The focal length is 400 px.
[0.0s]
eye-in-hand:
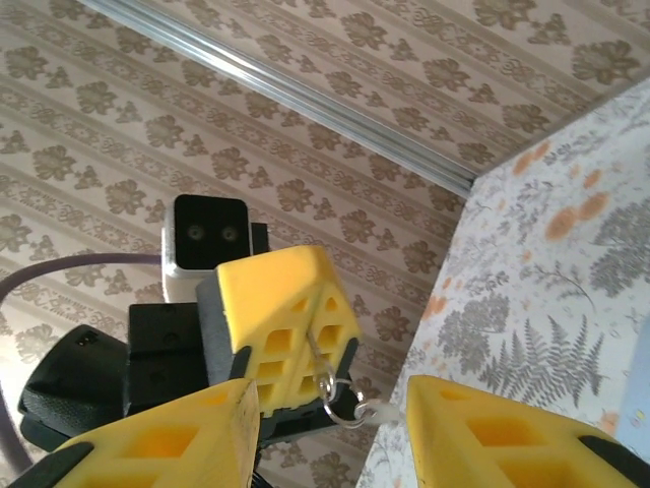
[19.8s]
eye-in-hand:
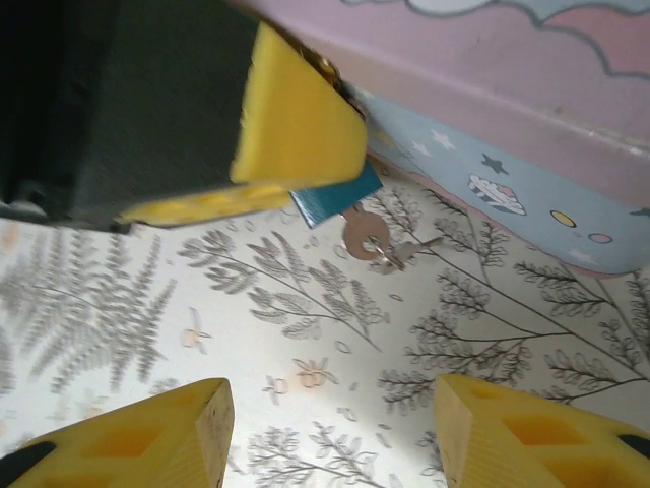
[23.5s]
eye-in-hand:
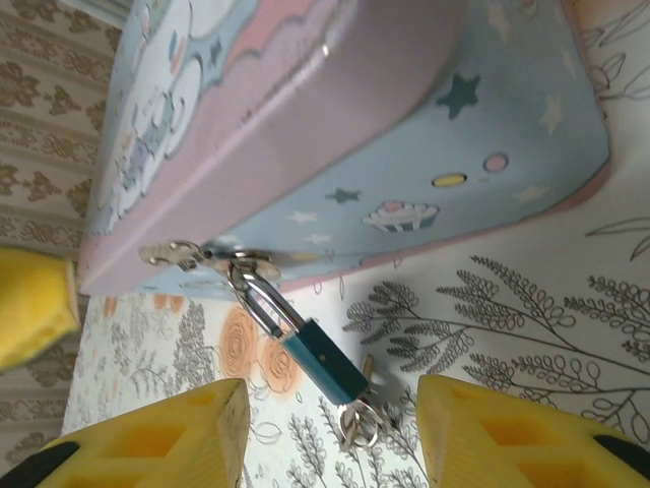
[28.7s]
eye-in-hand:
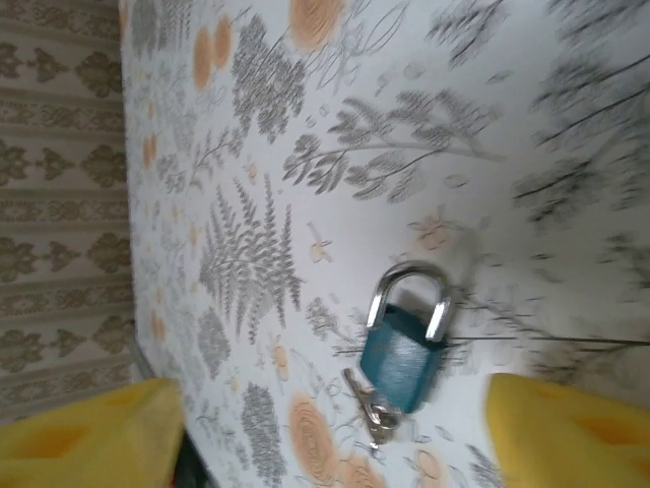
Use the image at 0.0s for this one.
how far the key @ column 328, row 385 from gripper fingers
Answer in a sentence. The key @ column 328, row 385 lies roughly 55 millimeters from the fingertips.
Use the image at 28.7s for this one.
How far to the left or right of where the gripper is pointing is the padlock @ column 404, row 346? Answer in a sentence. The left/right displacement of the padlock @ column 404, row 346 relative to the tool tip is 21 millimeters right.
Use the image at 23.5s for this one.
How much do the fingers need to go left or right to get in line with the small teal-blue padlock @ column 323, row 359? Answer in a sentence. The left-right offset of the small teal-blue padlock @ column 323, row 359 with respect to the end effector is 2 millimeters left.
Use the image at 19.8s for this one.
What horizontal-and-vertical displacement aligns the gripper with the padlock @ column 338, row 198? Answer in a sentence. For the TCP to aim directly at the padlock @ column 338, row 198, the required in-plane correction is 2 millimeters right and 37 millimeters up.
